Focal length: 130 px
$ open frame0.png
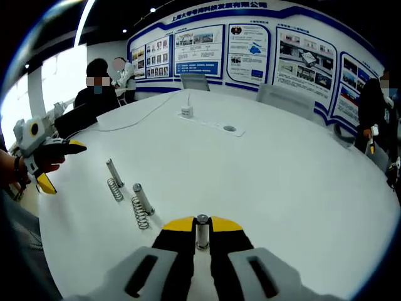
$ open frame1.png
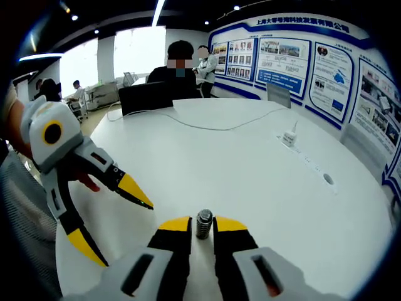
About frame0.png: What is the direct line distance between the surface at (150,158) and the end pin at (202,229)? 20.7 centimeters
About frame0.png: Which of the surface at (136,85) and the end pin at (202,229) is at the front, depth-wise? the end pin at (202,229)
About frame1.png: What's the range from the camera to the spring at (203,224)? 11.2 centimeters
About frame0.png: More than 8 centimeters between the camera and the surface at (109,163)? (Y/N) Y
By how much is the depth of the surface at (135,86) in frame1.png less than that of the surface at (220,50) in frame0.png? 127.5 centimeters
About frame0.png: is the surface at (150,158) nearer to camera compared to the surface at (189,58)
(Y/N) Y
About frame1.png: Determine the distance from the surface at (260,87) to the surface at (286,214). 277.1 centimeters
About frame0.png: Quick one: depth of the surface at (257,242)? 13.8 centimeters
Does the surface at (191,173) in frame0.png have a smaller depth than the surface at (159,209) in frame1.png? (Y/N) N
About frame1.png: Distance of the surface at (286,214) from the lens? 16.4 centimeters
